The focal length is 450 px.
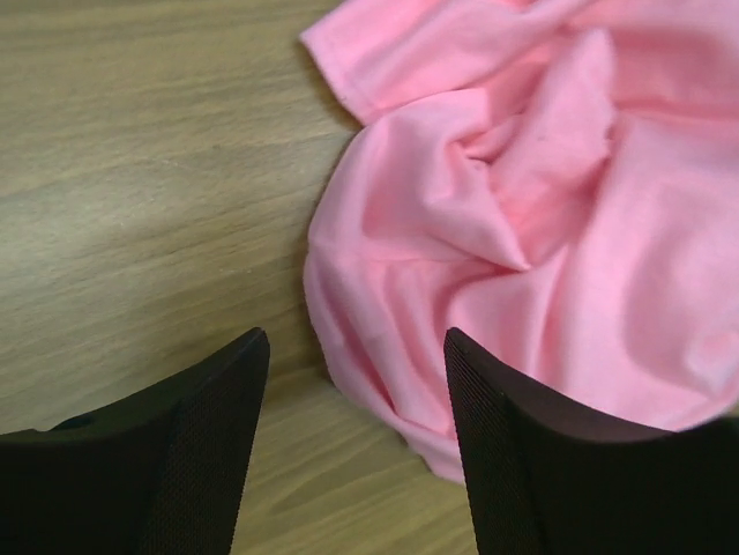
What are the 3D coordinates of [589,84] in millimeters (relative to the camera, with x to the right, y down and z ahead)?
(81, -74, 167)

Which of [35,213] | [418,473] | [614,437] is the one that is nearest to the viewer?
[614,437]

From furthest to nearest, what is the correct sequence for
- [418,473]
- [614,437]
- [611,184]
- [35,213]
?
[418,473] > [611,184] > [35,213] > [614,437]

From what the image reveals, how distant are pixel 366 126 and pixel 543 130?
67 millimetres

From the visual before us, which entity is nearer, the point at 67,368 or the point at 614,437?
the point at 614,437

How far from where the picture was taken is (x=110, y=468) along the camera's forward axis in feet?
0.203

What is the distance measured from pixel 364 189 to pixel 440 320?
0.062 metres

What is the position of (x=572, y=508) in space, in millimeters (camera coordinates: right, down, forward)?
(26, 29, 59)

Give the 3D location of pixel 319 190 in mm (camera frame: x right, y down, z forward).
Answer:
(-21, -37, 178)

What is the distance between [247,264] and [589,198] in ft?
0.446

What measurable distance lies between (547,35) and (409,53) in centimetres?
5.5

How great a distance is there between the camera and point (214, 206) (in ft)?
0.544

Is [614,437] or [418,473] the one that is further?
[418,473]

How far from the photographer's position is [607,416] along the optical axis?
79 millimetres

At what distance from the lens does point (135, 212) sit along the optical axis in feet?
0.516

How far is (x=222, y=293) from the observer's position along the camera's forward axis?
0.558ft

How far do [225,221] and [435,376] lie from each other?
0.101 m

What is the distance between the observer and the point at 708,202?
0.551 ft

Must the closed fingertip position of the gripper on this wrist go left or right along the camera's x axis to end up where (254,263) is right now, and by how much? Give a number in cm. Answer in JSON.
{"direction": "left", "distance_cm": 3.9}

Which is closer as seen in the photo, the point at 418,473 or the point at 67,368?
the point at 67,368

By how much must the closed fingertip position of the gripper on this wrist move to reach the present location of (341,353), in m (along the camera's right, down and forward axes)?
(-0.007, 0.011, 0.026)

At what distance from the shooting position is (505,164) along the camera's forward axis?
6.86 inches

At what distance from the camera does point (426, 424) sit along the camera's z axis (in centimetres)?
17.9

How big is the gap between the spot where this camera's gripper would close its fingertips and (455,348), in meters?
0.035

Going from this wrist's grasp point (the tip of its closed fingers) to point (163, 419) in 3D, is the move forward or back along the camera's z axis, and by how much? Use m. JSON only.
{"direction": "back", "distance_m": 0.072}

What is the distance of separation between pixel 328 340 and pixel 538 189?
0.332 ft

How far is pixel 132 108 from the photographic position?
153mm
